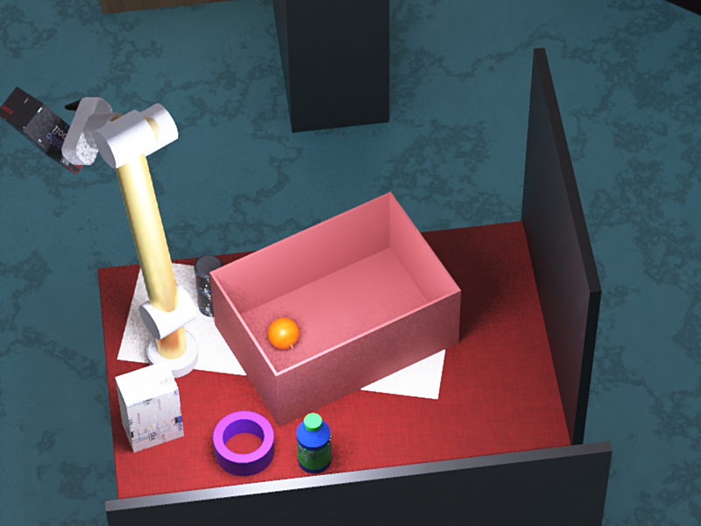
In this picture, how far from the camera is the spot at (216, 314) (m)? 4.62 m
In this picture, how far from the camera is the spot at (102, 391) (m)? 5.54 m
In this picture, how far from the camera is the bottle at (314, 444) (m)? 4.40 m
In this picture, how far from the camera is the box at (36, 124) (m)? 4.46 m
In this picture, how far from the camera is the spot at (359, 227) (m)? 4.66 m
